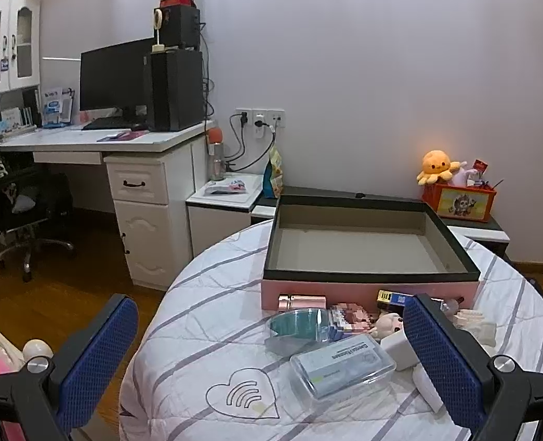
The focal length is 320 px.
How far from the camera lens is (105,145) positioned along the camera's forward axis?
1186 mm

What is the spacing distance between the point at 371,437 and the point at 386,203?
0.42 m

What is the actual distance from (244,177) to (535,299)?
1397 mm

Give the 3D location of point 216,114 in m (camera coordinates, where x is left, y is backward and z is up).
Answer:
(0.284, -1.588, 0.553)

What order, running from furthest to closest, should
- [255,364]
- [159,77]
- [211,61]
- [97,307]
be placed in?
[211,61], [97,307], [159,77], [255,364]

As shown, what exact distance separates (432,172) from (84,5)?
7.398 feet

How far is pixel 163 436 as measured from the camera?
229mm

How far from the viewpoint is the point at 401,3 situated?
1157 millimetres

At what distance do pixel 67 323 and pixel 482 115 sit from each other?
87.16 inches

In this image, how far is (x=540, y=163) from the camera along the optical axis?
1.27 metres

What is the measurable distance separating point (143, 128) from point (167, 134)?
0.23m

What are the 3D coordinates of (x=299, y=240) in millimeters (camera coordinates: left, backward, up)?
(-46, -532, -34)

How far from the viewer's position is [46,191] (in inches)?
58.93

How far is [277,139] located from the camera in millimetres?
1575

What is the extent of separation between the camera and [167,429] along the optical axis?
0.761 feet

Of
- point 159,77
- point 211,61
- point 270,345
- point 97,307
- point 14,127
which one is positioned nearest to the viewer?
point 270,345

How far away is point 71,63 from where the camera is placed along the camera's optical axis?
165.2cm

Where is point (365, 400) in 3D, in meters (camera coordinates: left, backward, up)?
(-0.088, -0.258, -0.170)

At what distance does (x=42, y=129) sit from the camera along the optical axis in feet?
5.56

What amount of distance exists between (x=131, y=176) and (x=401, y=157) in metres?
1.25

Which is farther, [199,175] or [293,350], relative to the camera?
[199,175]

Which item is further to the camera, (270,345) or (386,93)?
(386,93)

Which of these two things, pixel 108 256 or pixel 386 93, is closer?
pixel 386 93
